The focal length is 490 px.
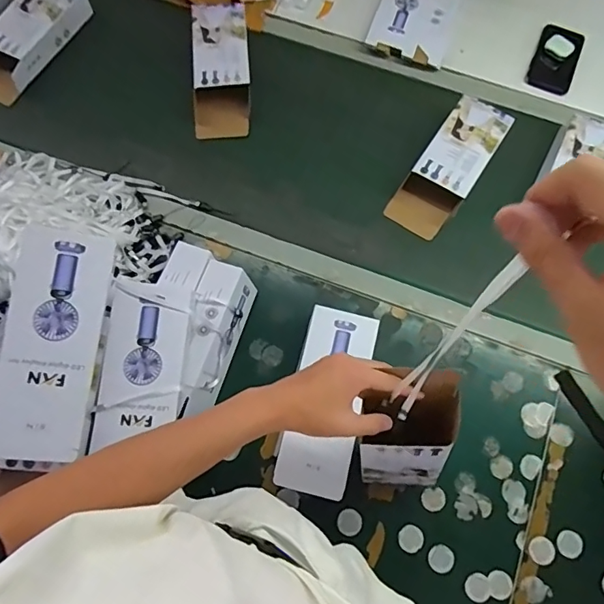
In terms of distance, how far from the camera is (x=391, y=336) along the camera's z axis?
0.756 m

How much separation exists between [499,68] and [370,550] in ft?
2.773

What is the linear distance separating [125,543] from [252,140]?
2.225ft

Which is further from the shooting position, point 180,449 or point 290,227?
point 290,227

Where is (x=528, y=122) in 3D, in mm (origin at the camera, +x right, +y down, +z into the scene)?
(395, -314, 851)

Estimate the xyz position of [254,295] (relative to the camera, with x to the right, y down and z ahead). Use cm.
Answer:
(-7.4, -1.1, 75.9)

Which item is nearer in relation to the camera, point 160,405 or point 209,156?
point 160,405

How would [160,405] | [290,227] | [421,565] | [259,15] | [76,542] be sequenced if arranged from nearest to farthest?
1. [76,542]
2. [160,405]
3. [421,565]
4. [290,227]
5. [259,15]

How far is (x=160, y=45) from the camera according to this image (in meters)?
0.977

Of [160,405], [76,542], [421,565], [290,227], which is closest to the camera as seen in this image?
[76,542]

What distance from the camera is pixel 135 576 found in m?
0.314

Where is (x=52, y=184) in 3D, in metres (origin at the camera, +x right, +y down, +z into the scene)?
(-0.403, -0.189, 0.786)

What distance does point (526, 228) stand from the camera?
217 mm

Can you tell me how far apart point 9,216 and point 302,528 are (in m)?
0.567

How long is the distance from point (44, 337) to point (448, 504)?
0.563 m

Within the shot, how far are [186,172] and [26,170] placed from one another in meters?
0.247

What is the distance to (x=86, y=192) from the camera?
0.766 metres

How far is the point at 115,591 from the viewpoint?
0.294 meters

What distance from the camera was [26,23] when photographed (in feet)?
2.806

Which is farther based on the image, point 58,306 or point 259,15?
point 259,15

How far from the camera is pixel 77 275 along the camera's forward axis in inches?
21.84

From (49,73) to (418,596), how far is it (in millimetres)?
1060

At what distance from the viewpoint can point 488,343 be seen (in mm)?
745
